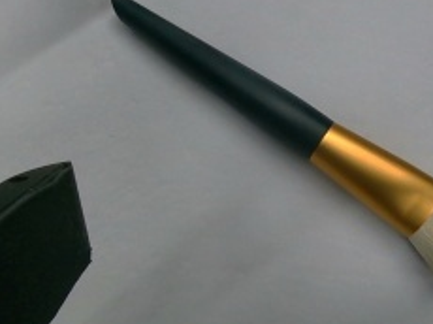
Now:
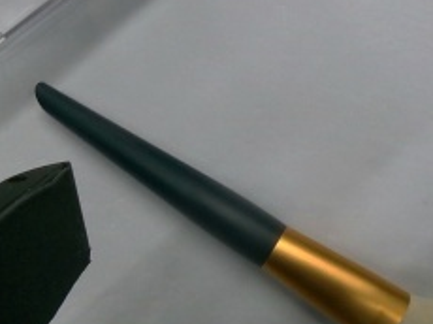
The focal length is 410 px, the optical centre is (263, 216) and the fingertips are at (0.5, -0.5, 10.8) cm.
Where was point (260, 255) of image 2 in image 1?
[309, 148]
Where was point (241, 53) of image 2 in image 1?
out of view
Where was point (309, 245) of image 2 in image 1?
[356, 139]
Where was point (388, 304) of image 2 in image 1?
[426, 191]
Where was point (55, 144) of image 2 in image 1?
[124, 48]
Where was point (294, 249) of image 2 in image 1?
[342, 141]
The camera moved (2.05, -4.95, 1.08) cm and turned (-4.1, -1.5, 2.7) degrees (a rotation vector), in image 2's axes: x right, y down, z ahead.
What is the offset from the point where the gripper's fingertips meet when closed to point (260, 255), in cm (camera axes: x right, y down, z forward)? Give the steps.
In image 1: (309, 148)
Lens distortion: small
With the camera's turn undone = (309, 148) rotated by (4.1, 1.5, -2.7) degrees = (317, 115)
Disparity in y = 115 − 255 = -140 px
Pixels from centre = 115 − 216 = -101 px
Depth = (focal length × move down − pixels from centre × move ahead) / disparity = (410 × (-4.95) − (-101) × 1.08) / (-140) = (-2029.5 − (-109.08)) / (-140) = -1920.42 / (-140) = 13.7 cm
Right of the camera = (x − centre x) × depth / focal length = (260 − 263) × 13.7 / 410 = -0.1 cm
Down from the camera = (y − centre y) × depth / focal length = (255 − 216) × 13.7 / 410 = 1.3 cm
Offset = (right, down, depth) − fingertips = (-0.1, 1.3, 13.7) − (0.5, -0.5, 10.8) = (-0.6, 1.8, 2.9) cm
Between the fingers? no
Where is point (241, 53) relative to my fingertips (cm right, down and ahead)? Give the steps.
In image 1: out of view, so can't triangulate
Depth ≈ 15.2 cm
Right of the camera = (x − centre x) × depth / focal length = (241 − 263) × 15.2 / 410 = -0.8 cm
Down from the camera = (y − centre y) × depth / focal length = (53 − 216) × 15.2 / 410 = -6.0 cm
Offset = (right, down, depth) − fingertips = (-0.8, -6.0, 15.2) − (0.5, -0.5, 10.8) = (-1.3, -5.5, 4.4) cm
Between the fingers? no
